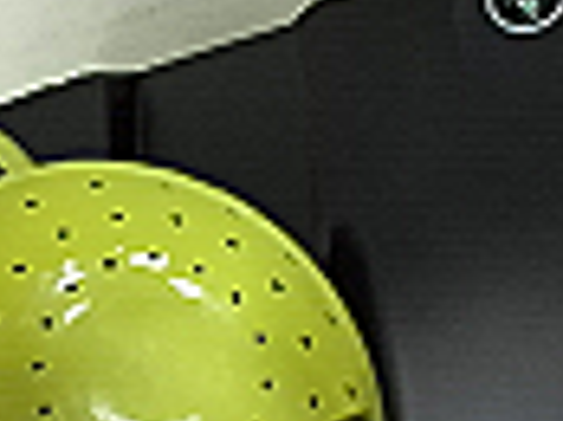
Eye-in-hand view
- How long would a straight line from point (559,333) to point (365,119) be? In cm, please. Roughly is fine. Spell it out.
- Nineteen centimetres
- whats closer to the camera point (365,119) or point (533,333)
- Point (533,333)
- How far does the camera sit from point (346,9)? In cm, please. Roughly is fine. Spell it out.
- Forty-six centimetres
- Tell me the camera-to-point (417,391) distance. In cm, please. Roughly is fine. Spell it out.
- Thirty-nine centimetres
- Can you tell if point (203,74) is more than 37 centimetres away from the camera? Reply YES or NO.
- YES
